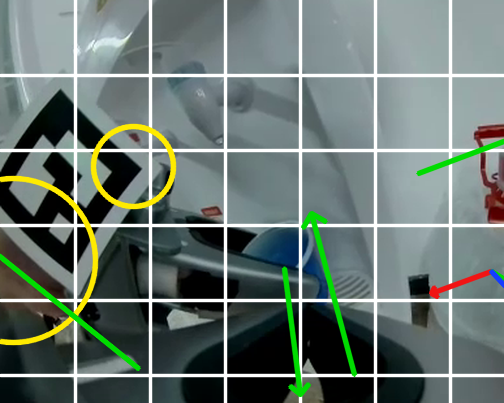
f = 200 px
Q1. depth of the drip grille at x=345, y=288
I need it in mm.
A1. 175

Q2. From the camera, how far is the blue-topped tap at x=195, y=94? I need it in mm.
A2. 112

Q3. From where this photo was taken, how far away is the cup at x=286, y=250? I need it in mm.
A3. 182

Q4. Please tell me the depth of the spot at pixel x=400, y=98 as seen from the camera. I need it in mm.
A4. 251

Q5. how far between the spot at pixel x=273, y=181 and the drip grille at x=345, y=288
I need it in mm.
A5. 132

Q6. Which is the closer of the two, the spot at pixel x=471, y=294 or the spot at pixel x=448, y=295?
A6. spot at pixel x=471, y=294

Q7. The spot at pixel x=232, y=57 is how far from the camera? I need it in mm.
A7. 134

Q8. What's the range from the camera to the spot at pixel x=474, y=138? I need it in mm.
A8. 167

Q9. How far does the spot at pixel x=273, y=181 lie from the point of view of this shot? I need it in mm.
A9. 175

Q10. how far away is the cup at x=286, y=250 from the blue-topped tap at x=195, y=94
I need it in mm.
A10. 146

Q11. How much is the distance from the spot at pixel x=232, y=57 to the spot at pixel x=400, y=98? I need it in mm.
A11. 295

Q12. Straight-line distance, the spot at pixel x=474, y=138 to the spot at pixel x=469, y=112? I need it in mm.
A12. 72

